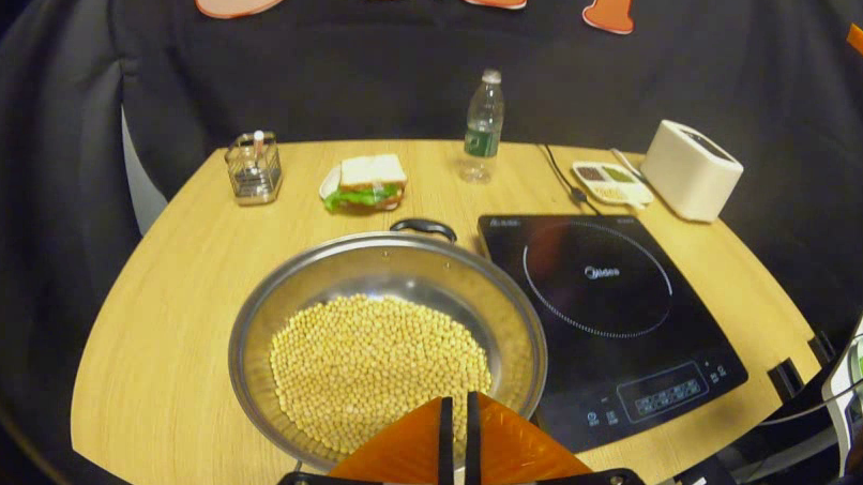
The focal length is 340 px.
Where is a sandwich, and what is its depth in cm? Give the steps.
Position in the image: (372, 183)
Opposite edges: (339, 183), (406, 180)
Span in the image = sqrt((406 - 339)**2 + (183 - 180)**2) = 67 px
Physical span ~ 8.8 cm
Depth = focal length * physical span / span in the image = 340 * 8.8 / 67 = 44.7 cm
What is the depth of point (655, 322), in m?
0.269
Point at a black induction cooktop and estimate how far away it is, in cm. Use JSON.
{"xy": [644, 358], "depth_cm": 24.0}
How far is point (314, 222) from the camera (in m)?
0.419
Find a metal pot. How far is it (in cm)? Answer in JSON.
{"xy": [420, 269], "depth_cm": 30.4}
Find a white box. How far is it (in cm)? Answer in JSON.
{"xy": [691, 170], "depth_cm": 43.2}
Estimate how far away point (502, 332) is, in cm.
26.9
